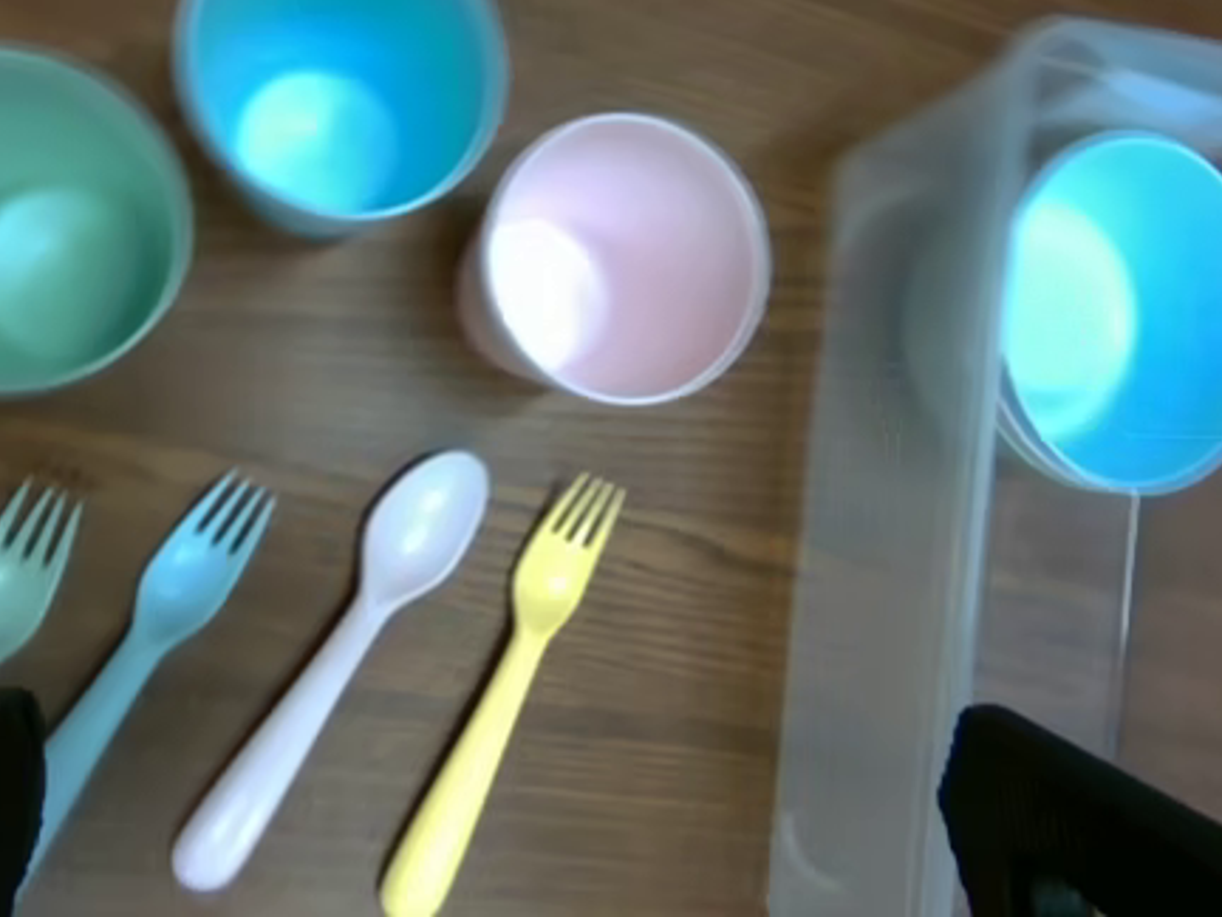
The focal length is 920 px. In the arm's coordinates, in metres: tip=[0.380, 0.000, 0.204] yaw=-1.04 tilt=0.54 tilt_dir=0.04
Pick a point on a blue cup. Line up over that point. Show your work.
Blue cup: at (1141, 281)
Where the gripper would land: (320, 522)
Offset right in the image ≈ 0.312 m
Offset up in the image ≈ 0.091 m
Image right, in the arm's axes = (cos(yaw), sin(yaw)) = (cos(-1.04), sin(-1.04)) = (0.506, -0.862)
Image up, in the arm's axes = (-sin(yaw), cos(yaw)) = (0.862, 0.506)
Move = offset right * image right + offset up * image up = 0.312 * (0.506, -0.862) + 0.091 * (0.862, 0.506) = (0.236, -0.223) m
New position = tip + move = (0.380, 0.000) + (0.236, -0.223) = (0.616, -0.223) m
Distance to move = sqrt(0.236^2 + (-0.223)^2) = 0.325 m
Already lined up (within 0.02 m)? 0.325 >= 0.02, so no
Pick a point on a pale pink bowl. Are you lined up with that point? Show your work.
Pale pink bowl: at (615, 270)
Where the gripper would land: (320, 522)
Offset right in the image ≈ 0.095 m
Offset up in the image ≈ 0.085 m
Image right, in the arm's axes = (cos(yaw), sin(yaw)) = (cos(-1.04), sin(-1.04)) = (0.506, -0.862)
Image up, in the arm's axes = (-sin(yaw), cos(yaw)) = (0.862, 0.506)
Move = offset right * image right + offset up * image up = 0.095 * (0.506, -0.862) + 0.085 * (0.862, 0.506) = (0.121, -0.039) m
New position = tip + move = (0.380, 0.000) + (0.121, -0.039) = (0.501, -0.039) m
Distance to move = sqrt(0.121^2 + (-0.039)^2) = 0.127 m
Lined up (within 0.02 m)? 0.127 >= 0.02, so no
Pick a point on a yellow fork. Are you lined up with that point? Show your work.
Yellow fork: at (569, 536)
Where the gripper would land: (320, 522)
Offset right in the image ≈ 0.084 m
Offset up in the image ≈ -0.007 m
Image right, in the arm's axes = (cos(yaw), sin(yaw)) = (cos(-1.04), sin(-1.04)) = (0.506, -0.862)
Image up, in the arm's axes = (-sin(yaw), cos(yaw)) = (0.862, 0.506)
Move = offset right * image right + offset up * image up = 0.084 * (0.506, -0.862) + (-0.007) * (0.862, 0.506) = (0.036, -0.076) m
New position = tip + move = (0.380, 0.000) + (0.036, -0.076) = (0.416, -0.076) m
Distance to move = sqrt(0.036^2 + (-0.076)^2) = 0.084 m
Lined up (within 0.02 m)? 0.084 >= 0.02, so no
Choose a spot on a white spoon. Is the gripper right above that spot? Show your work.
White spoon: at (431, 508)
Where the gripper would land: (320, 522)
Offset right in the image ≈ 0.034 m
Offset up in the image ≈ 0.005 m
Image right, in the arm's axes = (cos(yaw), sin(yaw)) = (cos(-1.04), sin(-1.04)) = (0.506, -0.862)
Image up, in the arm's axes = (-sin(yaw), cos(yaw)) = (0.862, 0.506)
Move = offset right * image right + offset up * image up = 0.034 * (0.506, -0.862) + 0.005 * (0.862, 0.506) = (0.022, -0.027) m
New position = tip + move = (0.380, 0.000) + (0.022, -0.027) = (0.402, -0.027) m
Distance to move = sqrt(0.022^2 + (-0.027)^2) = 0.035 m
Lined up (within 0.02 m)? 0.035 >= 0.02, so no
